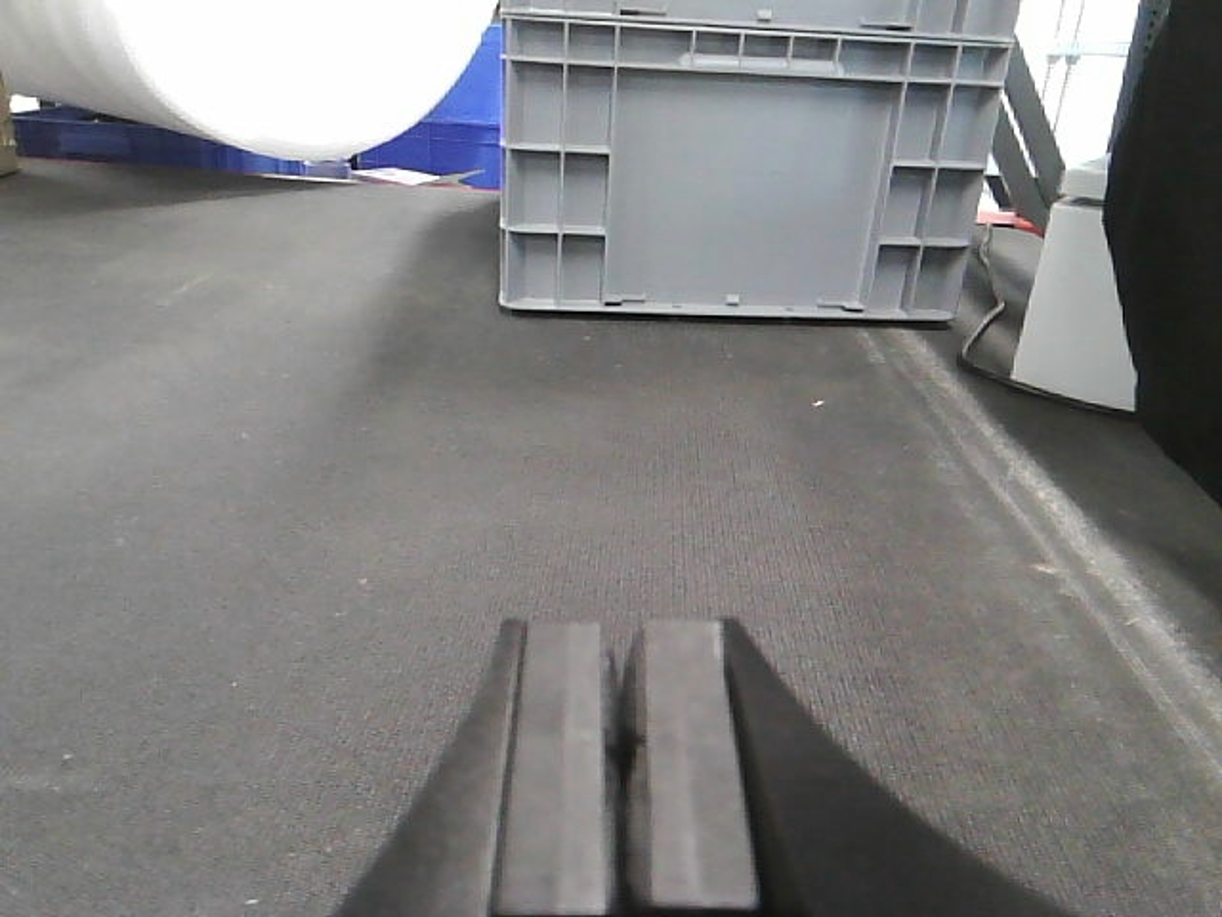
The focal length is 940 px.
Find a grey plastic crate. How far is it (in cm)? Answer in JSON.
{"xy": [701, 170], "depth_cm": 75.3}
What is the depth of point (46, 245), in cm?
91.2
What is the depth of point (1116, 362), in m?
0.62
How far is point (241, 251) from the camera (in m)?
0.94
